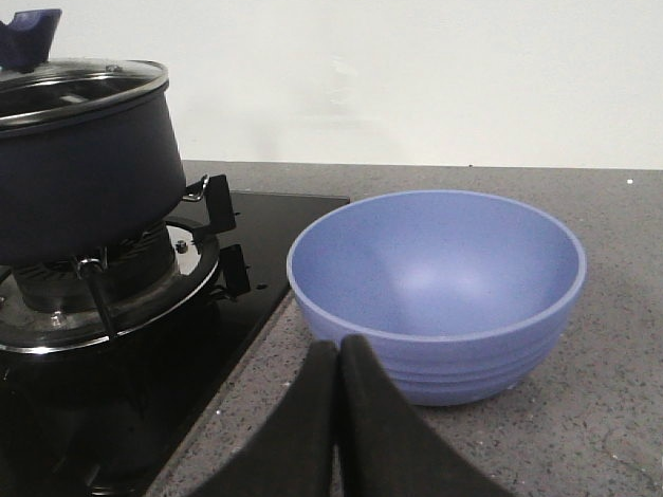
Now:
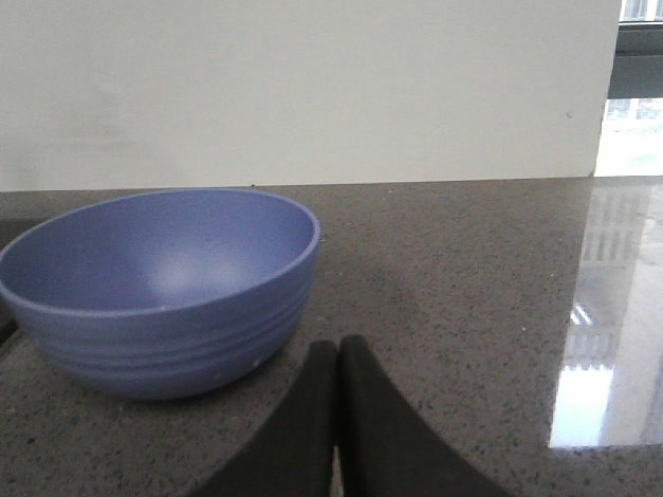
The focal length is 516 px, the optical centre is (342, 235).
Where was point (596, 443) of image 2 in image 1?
out of view
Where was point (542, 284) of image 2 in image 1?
out of view
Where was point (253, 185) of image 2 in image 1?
[470, 166]
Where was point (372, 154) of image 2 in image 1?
[611, 137]
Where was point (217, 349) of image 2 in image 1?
[482, 377]
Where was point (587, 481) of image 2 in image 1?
out of view
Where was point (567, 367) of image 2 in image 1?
out of view
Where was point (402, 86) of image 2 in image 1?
[660, 61]
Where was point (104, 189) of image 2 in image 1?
[331, 163]
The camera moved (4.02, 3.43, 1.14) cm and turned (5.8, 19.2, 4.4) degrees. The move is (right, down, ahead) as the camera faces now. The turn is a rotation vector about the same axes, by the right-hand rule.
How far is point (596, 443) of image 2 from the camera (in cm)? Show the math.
In image 1: out of view, so can't triangulate
Depth by eye ≈ 22.6 cm
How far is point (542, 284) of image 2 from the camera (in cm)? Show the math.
In image 1: out of view, so can't triangulate
Depth by eye ≈ 35.6 cm
